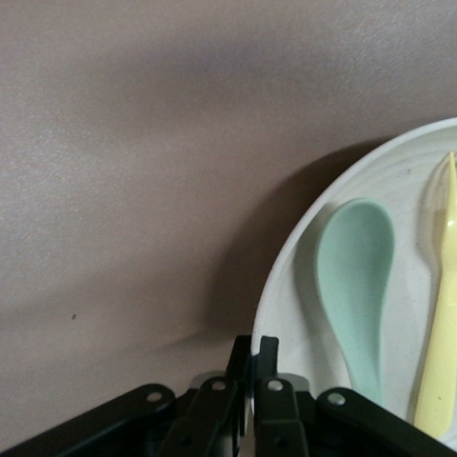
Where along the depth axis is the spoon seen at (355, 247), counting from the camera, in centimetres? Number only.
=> 15.8
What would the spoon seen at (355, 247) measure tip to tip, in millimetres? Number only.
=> 73
